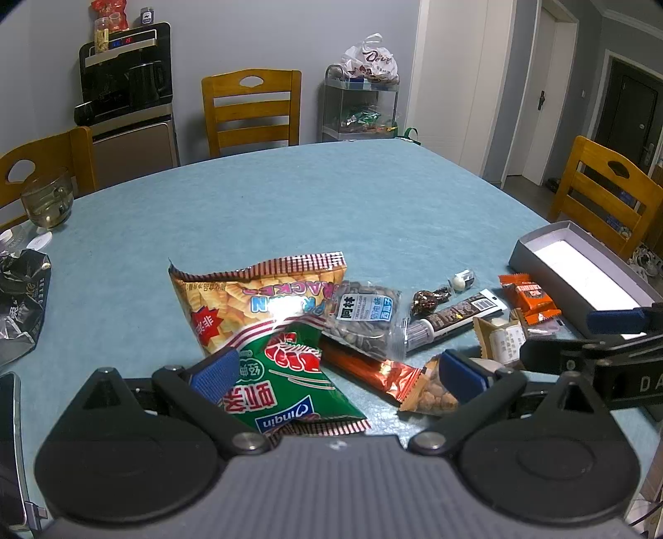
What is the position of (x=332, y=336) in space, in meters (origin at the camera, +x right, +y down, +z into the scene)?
(-0.003, 0.056, 0.277)

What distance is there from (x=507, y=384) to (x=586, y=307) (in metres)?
0.356

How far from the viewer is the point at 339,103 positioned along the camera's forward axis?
161.9 cm

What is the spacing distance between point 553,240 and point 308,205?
1.542 ft

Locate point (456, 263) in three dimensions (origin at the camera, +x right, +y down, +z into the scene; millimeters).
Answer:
(163, -15, 396)

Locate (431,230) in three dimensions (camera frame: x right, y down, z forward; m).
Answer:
(0.146, -0.068, 0.456)

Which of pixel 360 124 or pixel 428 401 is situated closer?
pixel 428 401

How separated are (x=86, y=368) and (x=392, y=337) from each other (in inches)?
12.54

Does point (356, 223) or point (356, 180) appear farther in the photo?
point (356, 180)

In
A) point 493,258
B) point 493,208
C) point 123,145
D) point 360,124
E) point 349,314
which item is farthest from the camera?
point 360,124

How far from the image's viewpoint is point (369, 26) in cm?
139.0

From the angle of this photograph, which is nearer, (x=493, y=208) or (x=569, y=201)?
(x=493, y=208)

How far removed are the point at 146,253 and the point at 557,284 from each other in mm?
571

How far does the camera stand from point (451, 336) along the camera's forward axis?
31.5 centimetres

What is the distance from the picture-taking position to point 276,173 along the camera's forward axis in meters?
0.587

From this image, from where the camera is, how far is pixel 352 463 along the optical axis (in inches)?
2.06

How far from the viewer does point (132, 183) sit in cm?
56.1

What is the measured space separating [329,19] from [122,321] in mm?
1786

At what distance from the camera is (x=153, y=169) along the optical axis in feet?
3.589

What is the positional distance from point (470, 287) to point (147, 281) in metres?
0.410

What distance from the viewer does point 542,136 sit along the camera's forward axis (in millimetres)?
3042

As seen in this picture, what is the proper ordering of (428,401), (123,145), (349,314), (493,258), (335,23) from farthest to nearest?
(335,23)
(123,145)
(493,258)
(349,314)
(428,401)

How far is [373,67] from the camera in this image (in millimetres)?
1416
